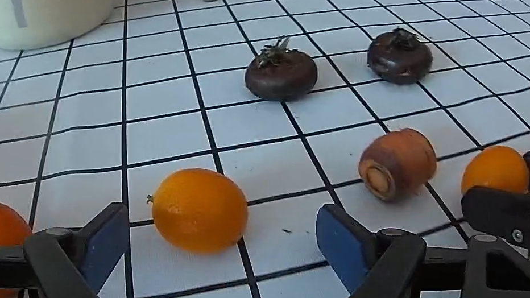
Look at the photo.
I'm about to grab the small yellow-brown round fruit @ (x=199, y=210). How wide is it?
a. 0.6in
b. 1.4in
c. 2.1in
d. 0.9in
b.

From the camera, how far is the small yellow-brown round fruit @ (x=199, y=210)?
a. 2.7in
b. 6.0in
c. 1.8in
d. 4.0in
b.

What's the camera depth reading for the brown fruit @ (x=398, y=161)?
a. 6.6in
b. 3.7in
a.

